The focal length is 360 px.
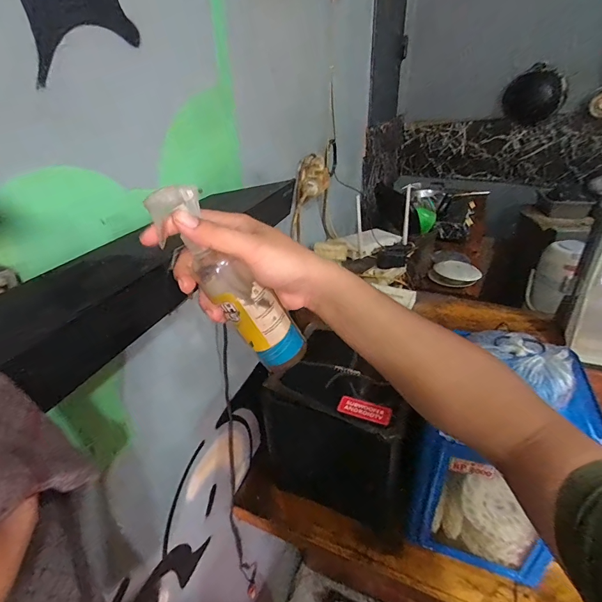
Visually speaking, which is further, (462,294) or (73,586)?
(462,294)

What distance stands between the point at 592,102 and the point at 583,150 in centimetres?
35.3

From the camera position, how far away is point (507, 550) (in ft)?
1.987

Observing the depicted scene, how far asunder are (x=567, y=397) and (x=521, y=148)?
2.474 metres

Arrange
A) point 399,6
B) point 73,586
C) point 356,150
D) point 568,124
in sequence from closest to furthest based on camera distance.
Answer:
point 73,586
point 356,150
point 399,6
point 568,124

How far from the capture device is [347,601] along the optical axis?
1.342m

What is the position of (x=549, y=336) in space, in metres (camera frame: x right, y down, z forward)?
(0.515, 0.073, 0.752)

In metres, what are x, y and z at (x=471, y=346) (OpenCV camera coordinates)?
(0.156, 0.041, 0.331)

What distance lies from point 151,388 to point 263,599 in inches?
48.45

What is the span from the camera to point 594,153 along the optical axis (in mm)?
2076

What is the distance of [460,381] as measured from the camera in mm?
314

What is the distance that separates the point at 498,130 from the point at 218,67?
2.503 metres

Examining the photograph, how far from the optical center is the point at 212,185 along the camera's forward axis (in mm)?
536

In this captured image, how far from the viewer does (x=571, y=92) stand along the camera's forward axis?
6.395 ft

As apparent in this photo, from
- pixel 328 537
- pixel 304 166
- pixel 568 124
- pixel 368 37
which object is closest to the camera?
pixel 328 537

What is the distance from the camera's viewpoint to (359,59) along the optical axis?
1.318 meters

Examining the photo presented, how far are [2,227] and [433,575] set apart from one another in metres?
0.796

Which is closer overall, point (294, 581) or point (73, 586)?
point (73, 586)

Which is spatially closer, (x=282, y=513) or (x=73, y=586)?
(x=73, y=586)

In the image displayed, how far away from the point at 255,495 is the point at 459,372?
2.065ft

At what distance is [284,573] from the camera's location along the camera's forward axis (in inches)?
54.69

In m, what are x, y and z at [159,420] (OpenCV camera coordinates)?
(-0.205, 0.174, 0.527)

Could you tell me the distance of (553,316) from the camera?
765 millimetres
